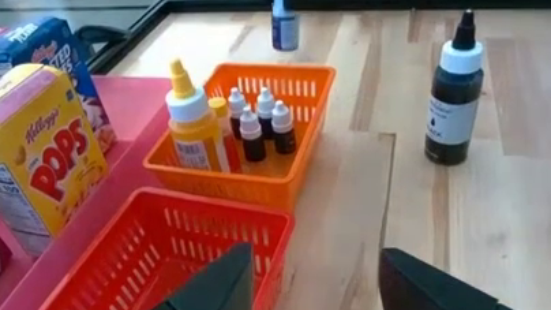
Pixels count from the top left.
Input: How far away does the spot at pixel (66,133) sit from the point where this was shot?
Output: ~30.1 cm
Input: How far away does the spot at pixel (407,37) sit from the point where this was shot?
Output: ~54.9 cm
Input: How far away does the black bottle near (453,94) sit from the point where this was shot?
Output: ~32.4 cm
